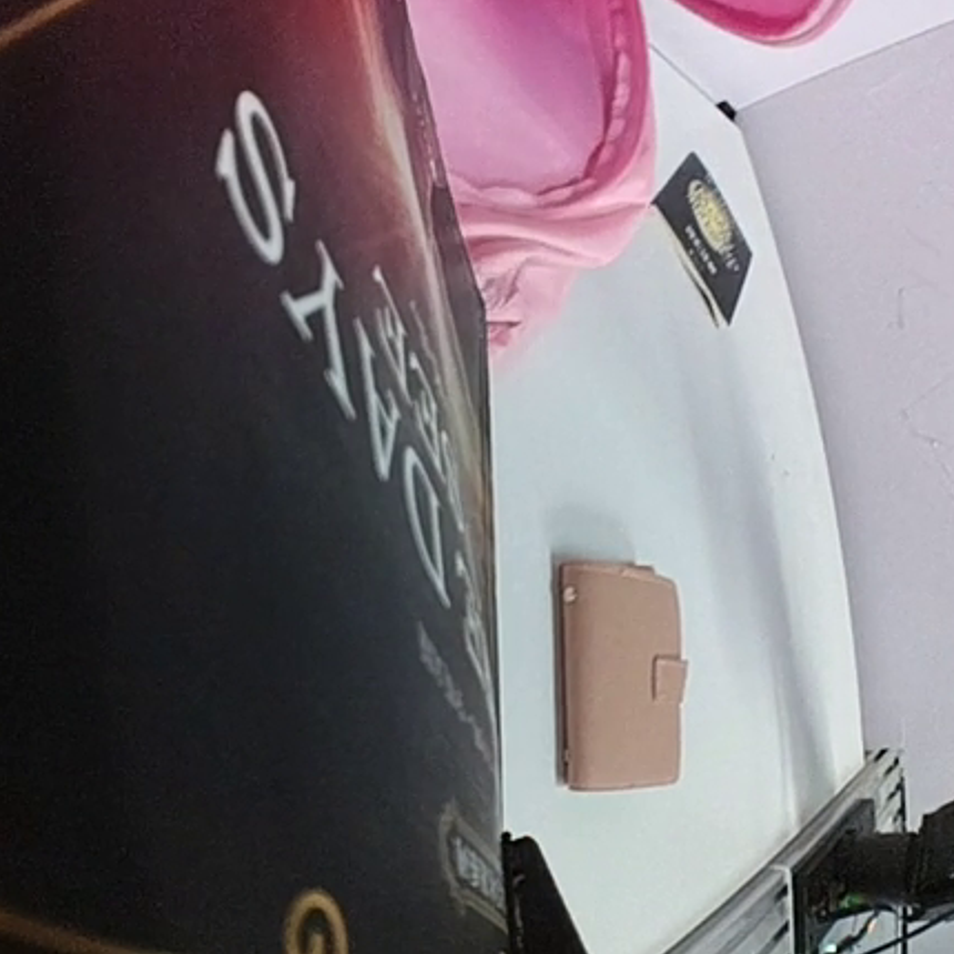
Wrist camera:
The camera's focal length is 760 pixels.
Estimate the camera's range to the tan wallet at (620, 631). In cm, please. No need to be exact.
approximately 34 centimeters
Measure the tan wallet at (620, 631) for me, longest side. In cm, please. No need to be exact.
approximately 10 centimeters
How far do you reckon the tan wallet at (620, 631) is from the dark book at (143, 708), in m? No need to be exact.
approximately 0.31 meters
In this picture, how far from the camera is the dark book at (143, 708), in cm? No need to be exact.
approximately 4 centimeters
